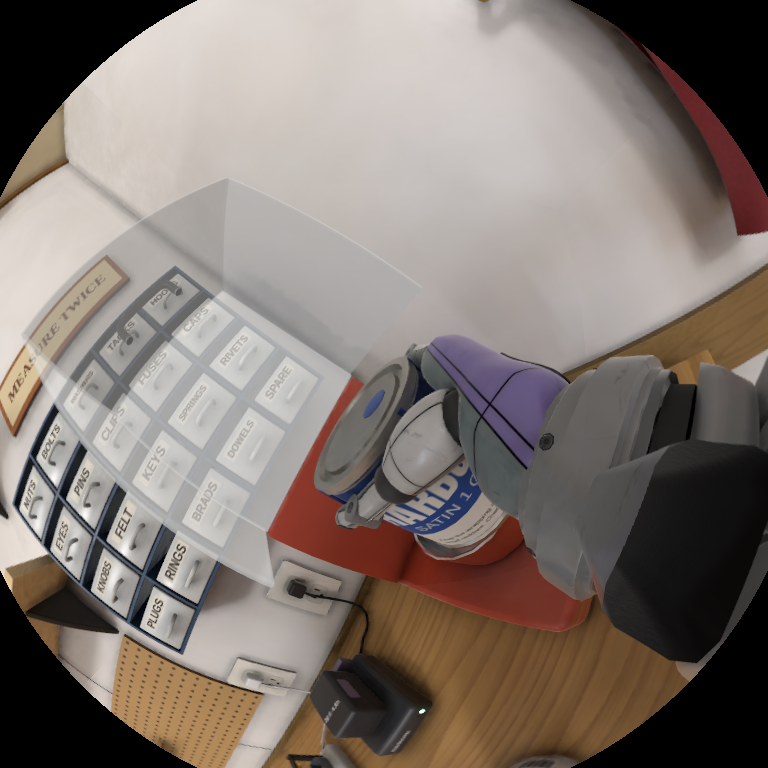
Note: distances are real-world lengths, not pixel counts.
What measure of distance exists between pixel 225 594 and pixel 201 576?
0.168 m

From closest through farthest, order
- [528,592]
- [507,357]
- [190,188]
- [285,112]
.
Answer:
[507,357]
[528,592]
[285,112]
[190,188]

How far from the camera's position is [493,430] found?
6.4 cm

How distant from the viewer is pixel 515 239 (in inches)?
9.43

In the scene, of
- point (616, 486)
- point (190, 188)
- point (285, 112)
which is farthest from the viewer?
point (190, 188)

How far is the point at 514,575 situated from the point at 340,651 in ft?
1.476

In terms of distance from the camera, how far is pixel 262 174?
261mm

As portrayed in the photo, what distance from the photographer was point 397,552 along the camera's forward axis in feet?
0.991

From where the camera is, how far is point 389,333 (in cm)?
44.2

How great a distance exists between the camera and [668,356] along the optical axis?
0.213m

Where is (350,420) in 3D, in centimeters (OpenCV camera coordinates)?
(-2.6, 2.9, 20.0)

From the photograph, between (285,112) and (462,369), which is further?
(285,112)

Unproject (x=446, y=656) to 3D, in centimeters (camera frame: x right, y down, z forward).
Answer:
(8.5, 36.9, 19.9)

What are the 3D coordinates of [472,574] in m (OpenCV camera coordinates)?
(0.096, 0.206, 0.213)

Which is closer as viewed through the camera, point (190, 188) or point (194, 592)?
point (194, 592)

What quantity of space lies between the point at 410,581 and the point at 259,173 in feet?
2.024

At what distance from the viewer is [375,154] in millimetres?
213

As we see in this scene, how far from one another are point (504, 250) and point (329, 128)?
263 millimetres

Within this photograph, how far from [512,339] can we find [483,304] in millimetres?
74

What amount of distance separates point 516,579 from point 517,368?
0.756 feet

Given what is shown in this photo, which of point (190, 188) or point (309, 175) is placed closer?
point (309, 175)

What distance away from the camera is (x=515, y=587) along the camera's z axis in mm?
165

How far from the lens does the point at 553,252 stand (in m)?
0.229
